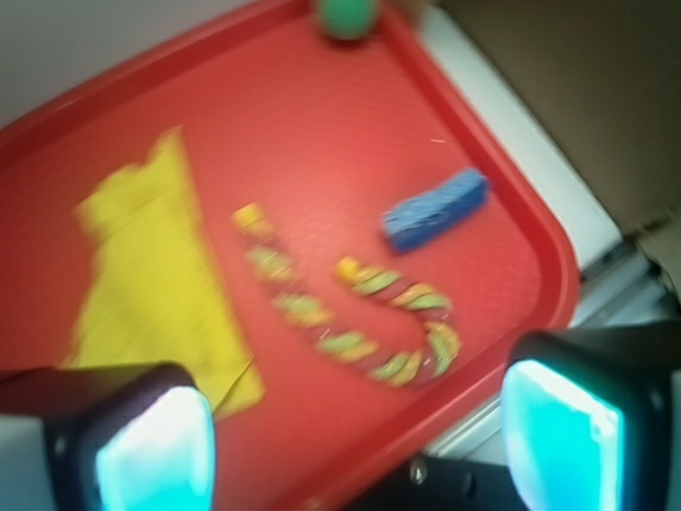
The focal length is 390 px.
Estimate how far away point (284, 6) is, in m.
0.293
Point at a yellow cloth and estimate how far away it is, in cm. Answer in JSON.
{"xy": [149, 273], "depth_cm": 23.5}
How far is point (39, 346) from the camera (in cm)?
23.2
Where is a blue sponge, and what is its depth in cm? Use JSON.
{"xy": [434, 209], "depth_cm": 24.4}
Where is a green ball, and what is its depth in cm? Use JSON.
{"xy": [348, 7], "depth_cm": 27.7}
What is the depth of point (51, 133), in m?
0.265
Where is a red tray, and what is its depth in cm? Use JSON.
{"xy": [358, 96], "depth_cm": 28.6}
